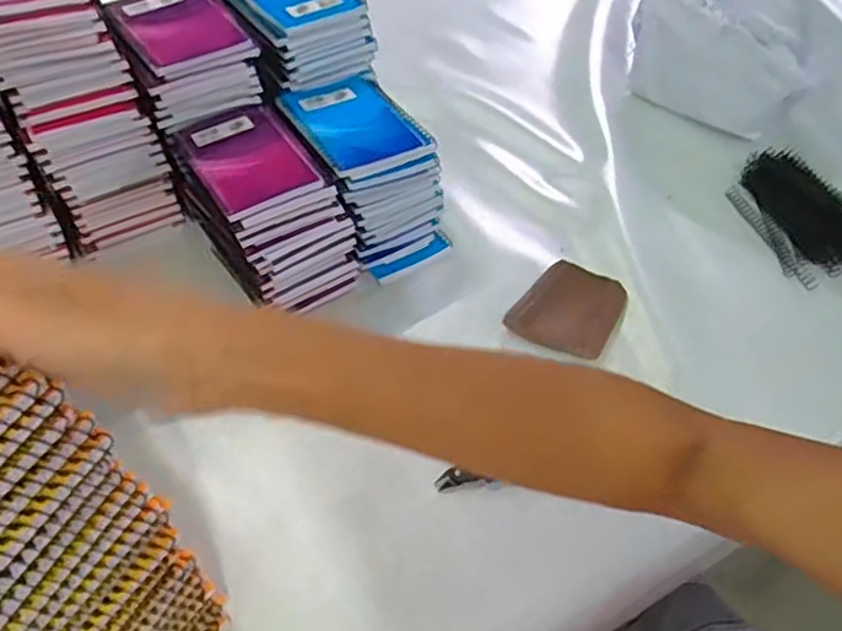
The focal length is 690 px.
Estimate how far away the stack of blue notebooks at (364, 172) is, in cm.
66.2
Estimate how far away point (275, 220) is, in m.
0.567
